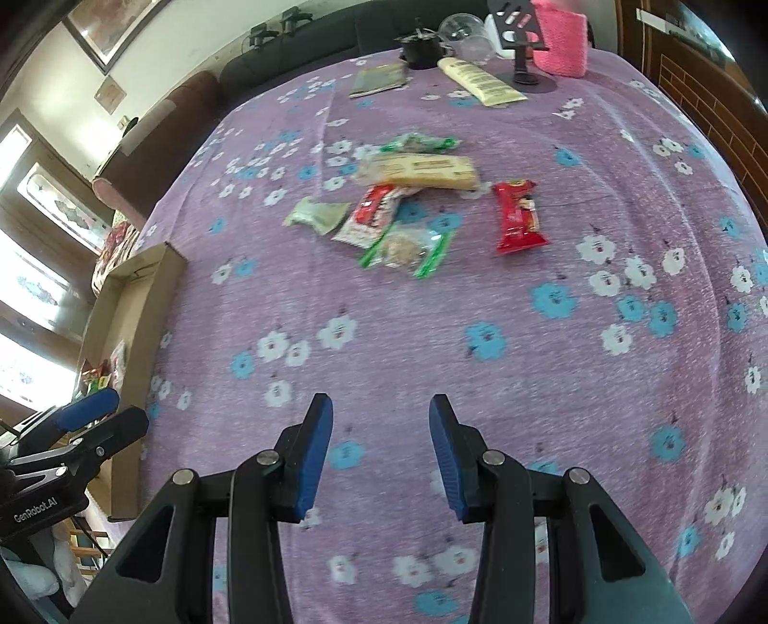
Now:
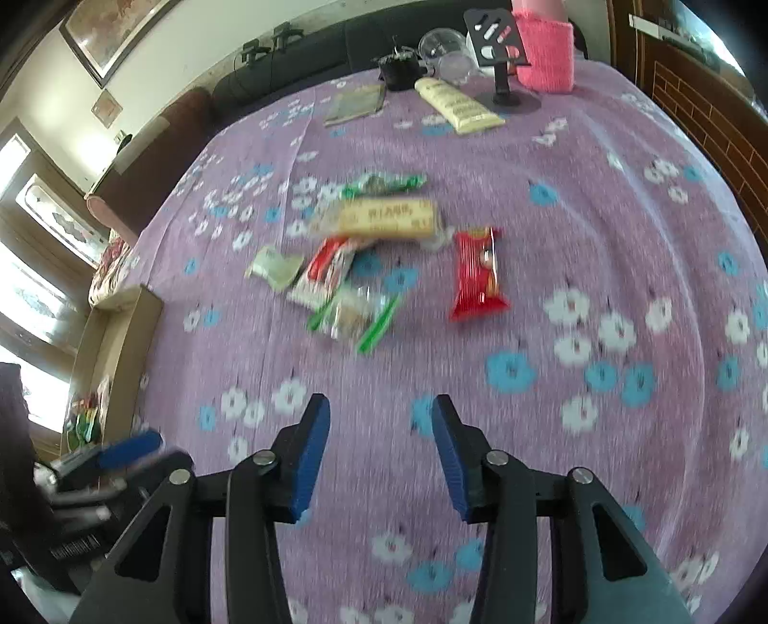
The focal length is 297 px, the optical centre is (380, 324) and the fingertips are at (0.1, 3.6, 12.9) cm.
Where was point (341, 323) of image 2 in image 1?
[397, 254]
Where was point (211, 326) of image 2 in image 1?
[245, 276]
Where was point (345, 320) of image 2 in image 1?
[401, 252]
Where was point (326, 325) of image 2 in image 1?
[379, 260]
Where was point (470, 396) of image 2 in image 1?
[521, 319]
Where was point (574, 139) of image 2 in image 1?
[590, 116]
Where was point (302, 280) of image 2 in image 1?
[348, 223]
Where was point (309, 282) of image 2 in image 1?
[357, 225]
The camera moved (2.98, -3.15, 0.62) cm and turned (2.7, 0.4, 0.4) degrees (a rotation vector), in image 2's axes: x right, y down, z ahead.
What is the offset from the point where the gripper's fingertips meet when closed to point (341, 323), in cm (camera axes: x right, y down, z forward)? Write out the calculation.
Match in image 1: (397, 254)
Lens distortion: small
Without the rotation = (397, 254) rotated by (-2.7, -0.4, -0.4) degrees = (394, 269)
Parallax in y = 269 − 323 = -54 px
Pixels from centre = 269 − 324 = -55 px
Depth = (focal length × move down − pixels from centre × move ahead) / parallax = (297 × (-3.15) − (-55) × 0.62) / (-54) = (-935.55 − (-34.1)) / (-54) = -901.45 / (-54) = 16.7 cm
Right of the camera = (x − centre x) × depth / focal length = (341 − 380) × 16.7 / 297 = -2.2 cm
Down from the camera = (y − centre y) × depth / focal length = (323 − 324) × 16.7 / 297 = -0.1 cm
From the fingertips = (right, down, depth) − fingertips = (-2.2, -0.1, 16.7) − (0.1, 3.6, 12.9) = (-2.3, -3.7, 3.8) cm
Would the fingertips close on that exact spot? no
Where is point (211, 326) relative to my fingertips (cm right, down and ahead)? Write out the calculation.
Match in image 1: (245, 276)
Lens distortion: too large to triangulate
Estimated depth ≈ 22.8 cm
Right of the camera ≈ -14.7 cm
Down from the camera ≈ 0.1 cm
From the fingertips = (right, down, depth) − fingertips = (-14.7, 0.1, 22.8) − (0.1, 3.6, 12.9) = (-14.8, -3.5, 9.9) cm
Would the fingertips close on that exact spot? no
